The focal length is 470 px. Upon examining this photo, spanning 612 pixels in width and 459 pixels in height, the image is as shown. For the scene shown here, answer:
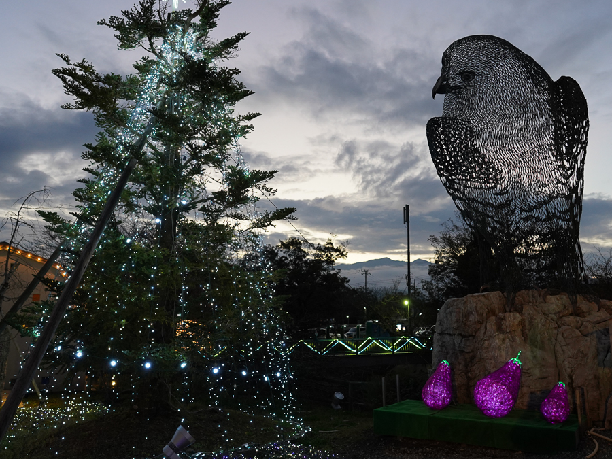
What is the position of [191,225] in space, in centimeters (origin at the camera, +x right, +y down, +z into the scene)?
(-228, -8, 957)

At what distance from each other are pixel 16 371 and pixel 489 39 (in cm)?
1684

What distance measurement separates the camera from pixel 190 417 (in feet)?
30.8

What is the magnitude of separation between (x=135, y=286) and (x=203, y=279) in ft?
4.60

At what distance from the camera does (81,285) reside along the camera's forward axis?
8492mm

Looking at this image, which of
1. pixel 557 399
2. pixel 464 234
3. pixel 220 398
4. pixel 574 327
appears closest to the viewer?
pixel 557 399

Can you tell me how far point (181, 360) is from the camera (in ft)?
25.9

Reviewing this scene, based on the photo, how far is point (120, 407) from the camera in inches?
398

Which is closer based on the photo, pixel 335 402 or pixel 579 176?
pixel 579 176

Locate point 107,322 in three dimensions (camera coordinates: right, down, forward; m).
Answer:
(-3.31, 1.56, 8.14)

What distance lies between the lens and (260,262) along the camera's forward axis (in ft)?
32.3

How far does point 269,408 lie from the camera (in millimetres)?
13849

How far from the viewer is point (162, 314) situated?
8.37m

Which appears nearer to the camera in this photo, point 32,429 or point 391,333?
point 32,429

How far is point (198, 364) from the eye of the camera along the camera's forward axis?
9.60m

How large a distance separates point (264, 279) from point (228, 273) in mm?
738

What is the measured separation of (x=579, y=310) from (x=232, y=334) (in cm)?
677

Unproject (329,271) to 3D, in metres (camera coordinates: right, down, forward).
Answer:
(1.24, 2.16, 24.05)

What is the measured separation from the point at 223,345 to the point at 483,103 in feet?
24.1

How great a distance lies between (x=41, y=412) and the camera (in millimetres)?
11463

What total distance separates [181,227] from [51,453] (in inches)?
171

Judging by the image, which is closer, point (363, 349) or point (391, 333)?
point (363, 349)

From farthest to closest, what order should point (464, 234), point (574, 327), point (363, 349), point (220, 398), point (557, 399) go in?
1. point (464, 234)
2. point (363, 349)
3. point (220, 398)
4. point (574, 327)
5. point (557, 399)
